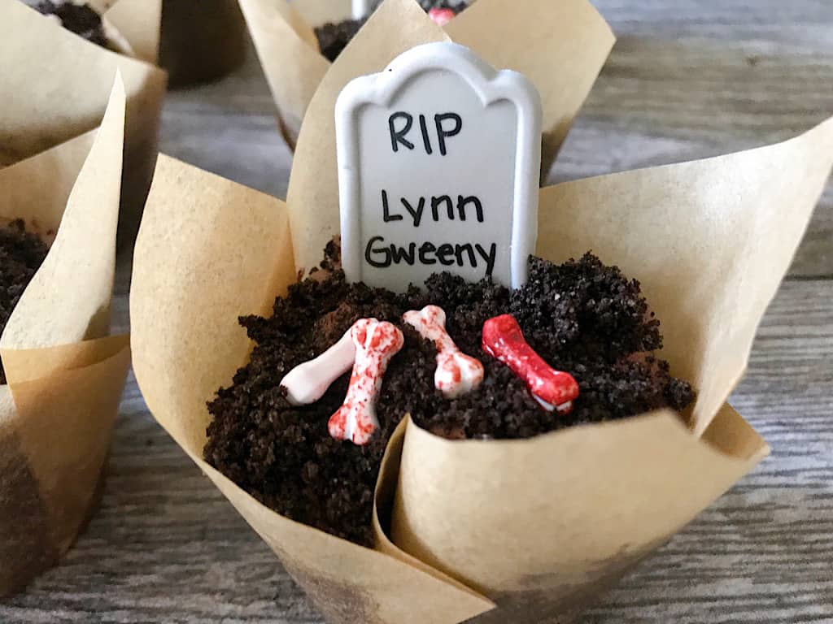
Query: How far is the surface at column 176, row 197 away from the chocolate cupcake at pixel column 414, row 383? Round it.
Result: About 2 in
Query: The surface at column 197, row 365: less than 4.4 in from camera?
Result: No
Query: What's the straight distance from the surface at column 197, row 365 over to the red candy bone at pixel column 365, row 379? Round it.
Result: About 1 in
Query: Say the depth of the red candy bone at pixel column 365, row 379. Round it.
Result: About 7 in
Query: How far is the chocolate cupcake at pixel column 414, row 383 from where the picture was taken? Round it.
Result: About 7 in
